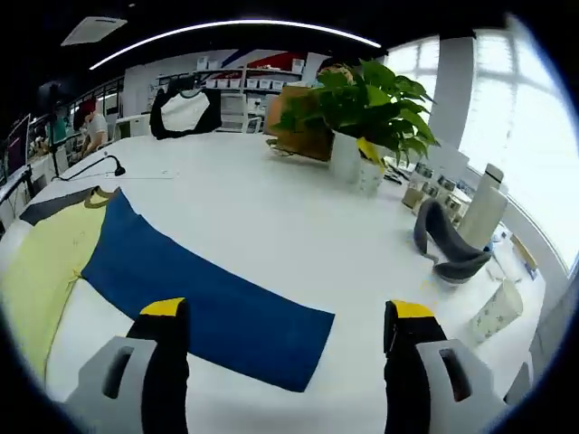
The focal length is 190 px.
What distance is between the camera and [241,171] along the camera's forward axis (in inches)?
18.12

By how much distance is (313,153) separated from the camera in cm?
64.3

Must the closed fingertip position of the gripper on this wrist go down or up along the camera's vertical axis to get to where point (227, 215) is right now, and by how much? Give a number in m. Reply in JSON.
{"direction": "up", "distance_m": 0.057}

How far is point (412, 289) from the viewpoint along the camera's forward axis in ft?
0.69

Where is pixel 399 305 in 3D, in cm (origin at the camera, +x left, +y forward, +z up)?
(-6.5, 8.8, -5.1)

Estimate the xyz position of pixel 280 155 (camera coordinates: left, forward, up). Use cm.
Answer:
(2.5, 62.2, 20.8)

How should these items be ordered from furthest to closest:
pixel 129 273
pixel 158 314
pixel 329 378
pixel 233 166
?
1. pixel 233 166
2. pixel 129 273
3. pixel 329 378
4. pixel 158 314

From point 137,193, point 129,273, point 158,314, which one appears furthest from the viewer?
point 137,193

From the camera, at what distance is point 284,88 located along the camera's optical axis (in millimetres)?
580

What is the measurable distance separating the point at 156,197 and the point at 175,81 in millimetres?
3854

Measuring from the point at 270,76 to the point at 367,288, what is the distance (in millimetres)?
5094

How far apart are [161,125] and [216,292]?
1104 mm

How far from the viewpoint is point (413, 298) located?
198mm

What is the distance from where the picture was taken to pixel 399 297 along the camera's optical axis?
0.661 ft

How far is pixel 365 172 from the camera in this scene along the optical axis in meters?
0.42

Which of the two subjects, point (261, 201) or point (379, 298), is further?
point (261, 201)

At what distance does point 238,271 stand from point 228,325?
2.78 inches

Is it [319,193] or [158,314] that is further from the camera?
[319,193]

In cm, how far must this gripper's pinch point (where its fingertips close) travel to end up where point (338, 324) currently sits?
8.1

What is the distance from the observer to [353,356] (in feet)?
0.45

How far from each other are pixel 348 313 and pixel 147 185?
45.7 cm

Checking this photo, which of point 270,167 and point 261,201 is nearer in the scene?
point 261,201

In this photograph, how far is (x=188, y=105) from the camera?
33.53 inches

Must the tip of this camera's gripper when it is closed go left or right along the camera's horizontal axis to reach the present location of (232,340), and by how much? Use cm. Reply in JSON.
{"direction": "left", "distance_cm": 6.0}

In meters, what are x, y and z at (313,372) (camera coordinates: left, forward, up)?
(-0.023, 0.123, -0.135)

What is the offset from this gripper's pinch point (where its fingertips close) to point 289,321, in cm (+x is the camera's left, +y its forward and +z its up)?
(1.0, 3.7, -4.6)

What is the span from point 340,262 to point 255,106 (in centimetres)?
293.2
